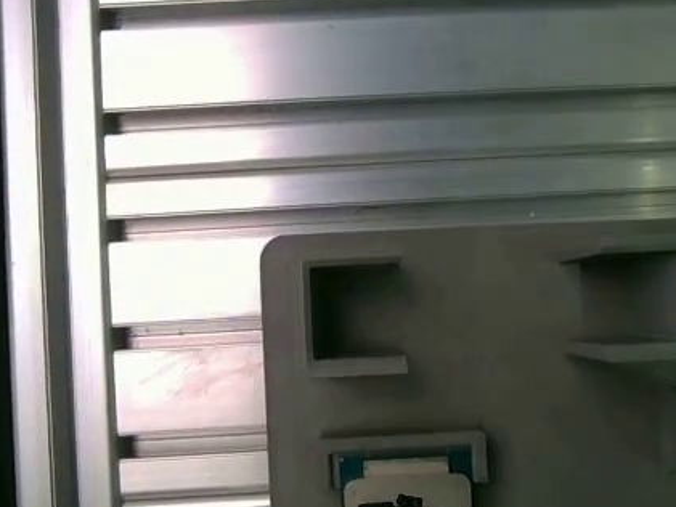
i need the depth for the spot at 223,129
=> 24.2 cm
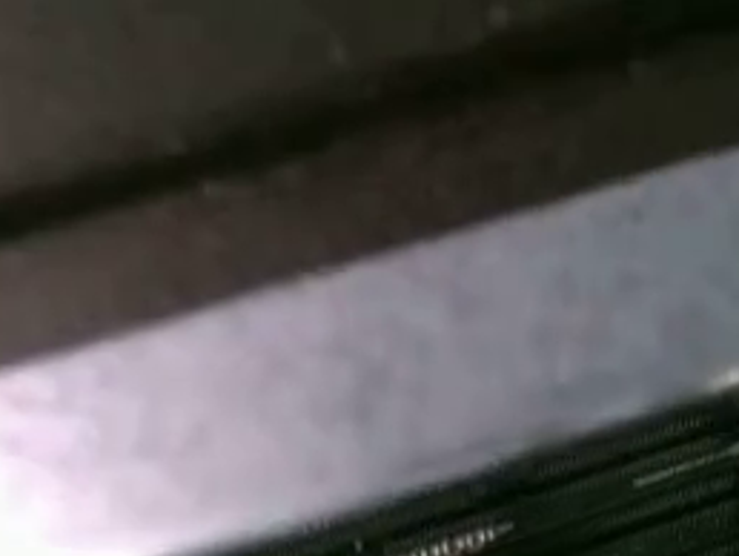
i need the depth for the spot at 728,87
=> 3.2 cm
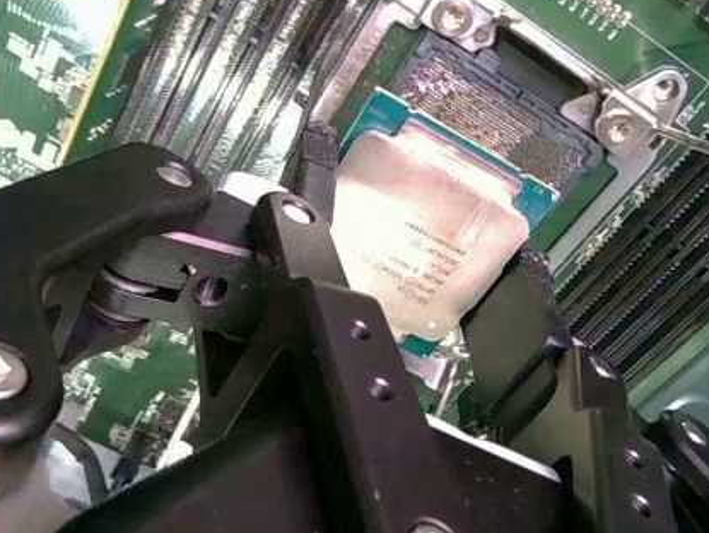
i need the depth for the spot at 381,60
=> 15.5 cm
